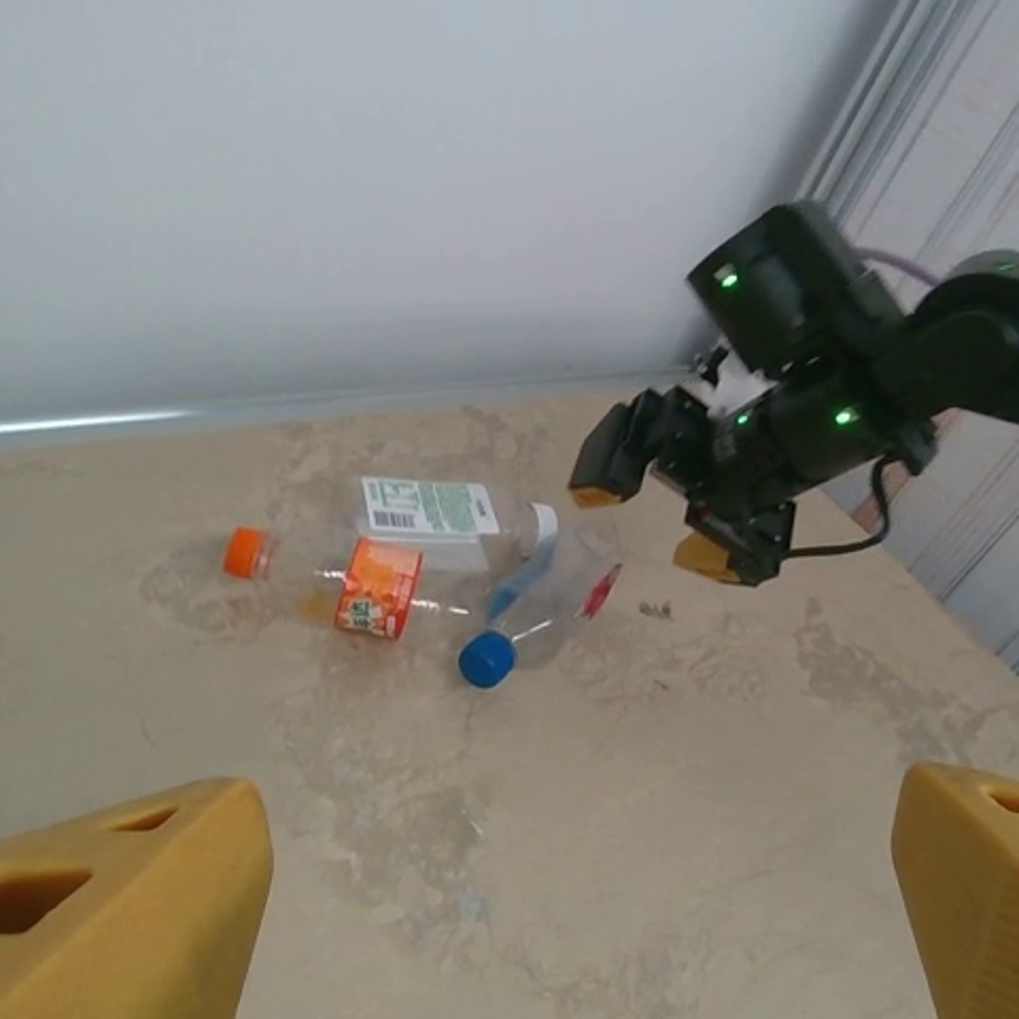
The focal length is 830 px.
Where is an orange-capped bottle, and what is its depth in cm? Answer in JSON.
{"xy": [353, 584], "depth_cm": 49.4}
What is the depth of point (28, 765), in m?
0.402
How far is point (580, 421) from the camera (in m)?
0.819
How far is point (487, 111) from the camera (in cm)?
68.5
